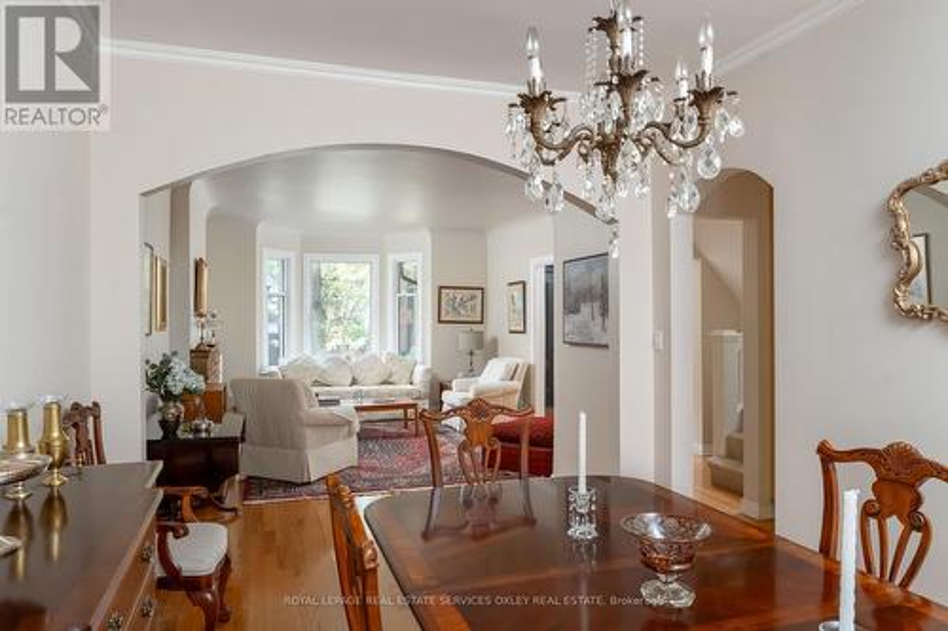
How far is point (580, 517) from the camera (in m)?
1.897
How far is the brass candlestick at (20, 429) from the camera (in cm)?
165.8
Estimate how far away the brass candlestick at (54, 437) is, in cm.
182.3
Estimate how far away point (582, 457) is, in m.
1.910
